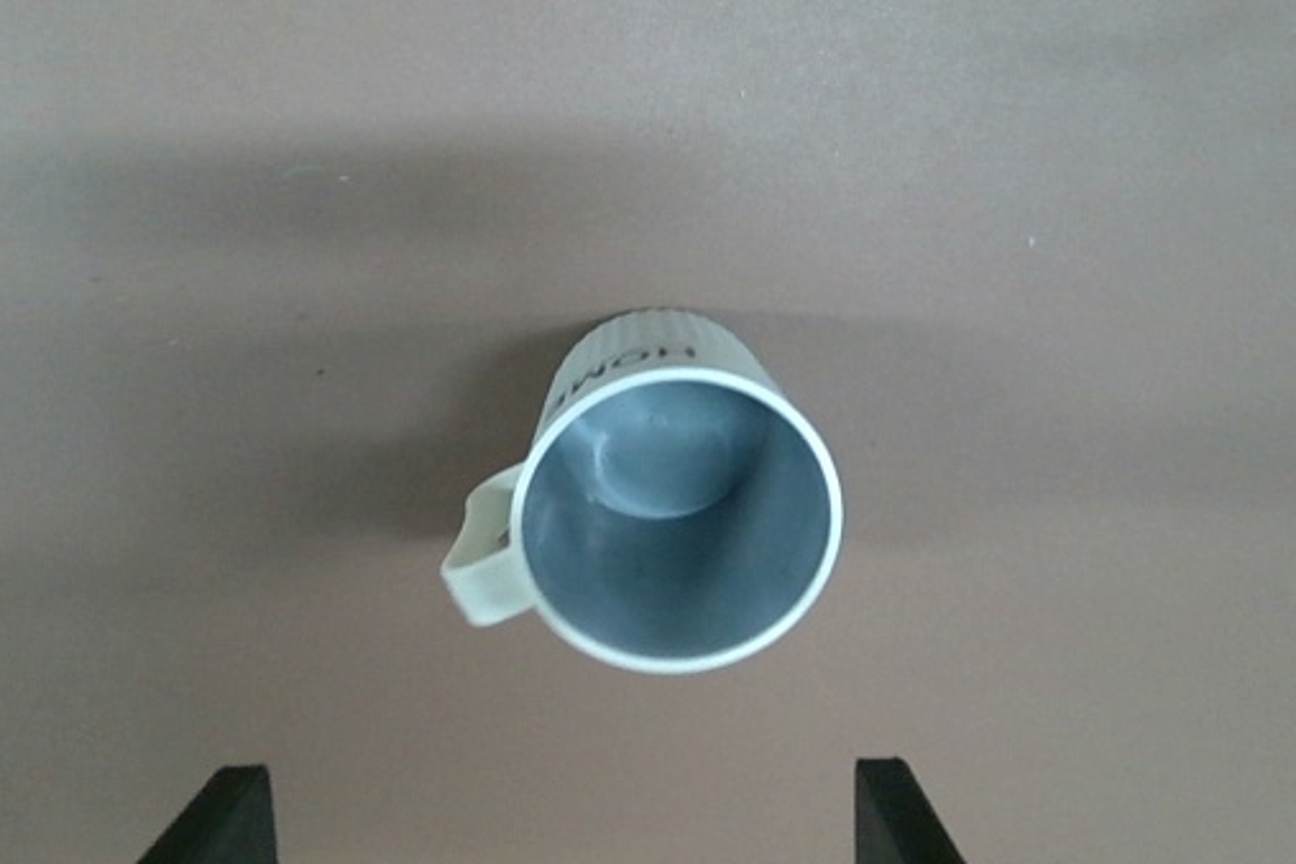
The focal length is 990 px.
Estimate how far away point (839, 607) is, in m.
0.37
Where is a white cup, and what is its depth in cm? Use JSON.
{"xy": [668, 515], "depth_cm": 35.2}
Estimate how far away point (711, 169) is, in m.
0.32
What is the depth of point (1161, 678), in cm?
37.6
